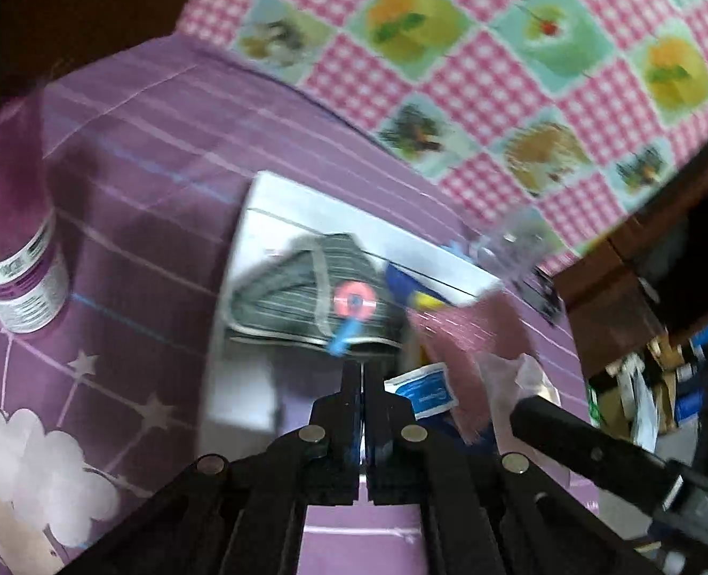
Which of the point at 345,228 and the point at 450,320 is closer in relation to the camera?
the point at 450,320

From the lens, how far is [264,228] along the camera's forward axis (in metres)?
0.244

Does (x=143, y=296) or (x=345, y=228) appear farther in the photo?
(x=345, y=228)

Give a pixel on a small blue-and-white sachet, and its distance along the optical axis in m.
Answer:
(421, 390), 0.172 m

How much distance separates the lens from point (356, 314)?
19.3cm

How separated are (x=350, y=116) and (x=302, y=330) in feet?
1.160

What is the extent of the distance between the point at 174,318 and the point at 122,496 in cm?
10.8

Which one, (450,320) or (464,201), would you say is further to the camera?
(464,201)

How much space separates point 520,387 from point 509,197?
0.400m

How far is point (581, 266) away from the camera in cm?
53.1

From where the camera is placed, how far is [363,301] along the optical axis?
7.70 inches

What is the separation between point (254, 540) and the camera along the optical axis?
44 millimetres

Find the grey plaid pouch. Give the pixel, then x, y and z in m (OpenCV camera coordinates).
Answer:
(299, 294), at (-0.031, 0.004, 0.183)

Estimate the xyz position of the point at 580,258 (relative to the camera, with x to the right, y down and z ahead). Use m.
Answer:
(0.435, -0.054, 0.518)

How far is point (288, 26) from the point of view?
1.041 ft

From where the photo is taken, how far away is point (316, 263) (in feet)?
0.642

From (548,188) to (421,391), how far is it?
1.297ft

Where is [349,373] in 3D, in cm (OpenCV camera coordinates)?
(-0.2, 3.0, 11.2)

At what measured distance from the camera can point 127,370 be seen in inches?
5.56
